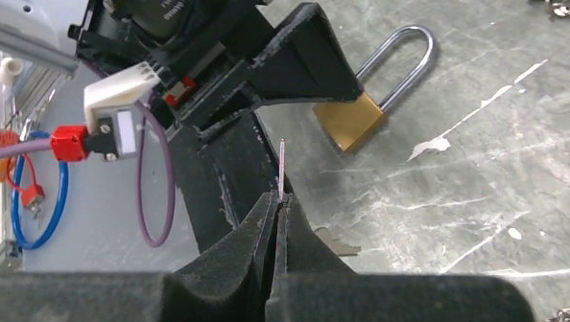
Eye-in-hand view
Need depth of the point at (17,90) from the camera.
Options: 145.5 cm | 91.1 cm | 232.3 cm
91.1 cm
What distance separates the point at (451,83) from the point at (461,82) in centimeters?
0.7 cm.
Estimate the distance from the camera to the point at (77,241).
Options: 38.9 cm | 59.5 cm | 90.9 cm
59.5 cm
